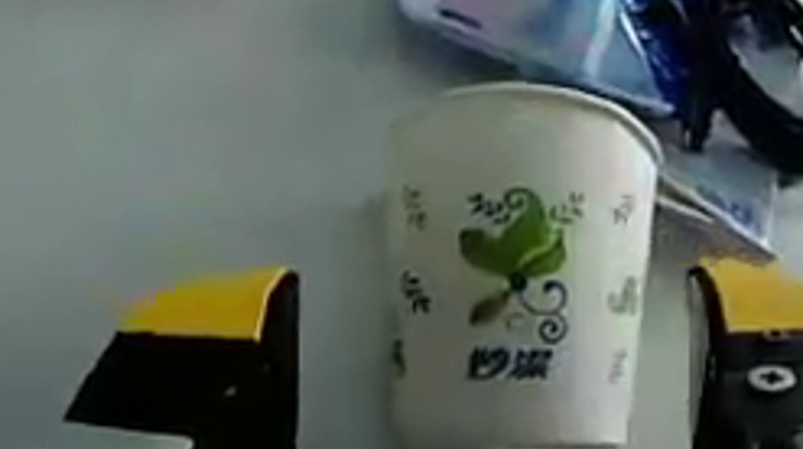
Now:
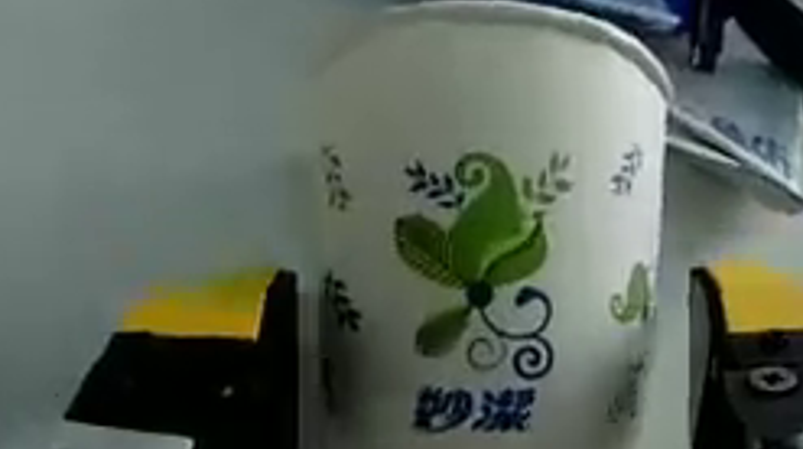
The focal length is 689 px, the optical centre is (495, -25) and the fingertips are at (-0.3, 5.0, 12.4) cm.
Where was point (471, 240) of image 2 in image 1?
[513, 246]
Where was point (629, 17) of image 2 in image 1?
[631, 104]
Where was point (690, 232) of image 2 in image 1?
[676, 275]
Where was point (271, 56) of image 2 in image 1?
[338, 122]
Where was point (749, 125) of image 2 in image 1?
[728, 194]
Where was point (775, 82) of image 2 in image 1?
[753, 163]
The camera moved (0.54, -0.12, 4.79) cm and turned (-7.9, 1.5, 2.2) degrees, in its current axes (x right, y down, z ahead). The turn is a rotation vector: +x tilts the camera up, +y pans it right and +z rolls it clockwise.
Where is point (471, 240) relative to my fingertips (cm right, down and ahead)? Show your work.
In image 1: (513, 246)
Lens distortion: small
Corrected for the turn = (513, 246) rotated by (7.9, -1.5, -2.2) degrees = (503, 141)
Disparity in y = 141 - 240 = -99 px
Pixels from centre = 141 - (-25) = 166 px
Depth = (focal length * move down - pixels from centre * move ahead) / disparity = (689 * (-0.12) - 166 * 4.79) / (-99) = (-82.68 - 795.14) / (-99) = -877.82 / (-99) = 8.9 cm
Right of the camera: about -0.3 cm
Down from the camera: about 3.6 cm
Offset = (right, down, depth) - fingertips = (-0.3, 3.6, 8.9) - (-0.3, 5.0, 12.4) = (0.0, -1.4, -3.5) cm
Between the fingers? maybe
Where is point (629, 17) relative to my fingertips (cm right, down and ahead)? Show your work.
In image 1: (631, 104)
Lens distortion: too large to triangulate
Depth: about 17.4 cm
Right of the camera = (x - centre x) * depth / focal length = (629 - 495) * 17.4 / 689 = 3.4 cm
Down from the camera = (y - centre y) * depth / focal length = (17 - (-25)) * 17.4 / 689 = 1.1 cm
Offset = (right, down, depth) - fingertips = (3.4, 1.1, 17.4) - (-0.3, 5.0, 12.4) = (3.7, -3.9, 5.0) cm
Between the fingers? no
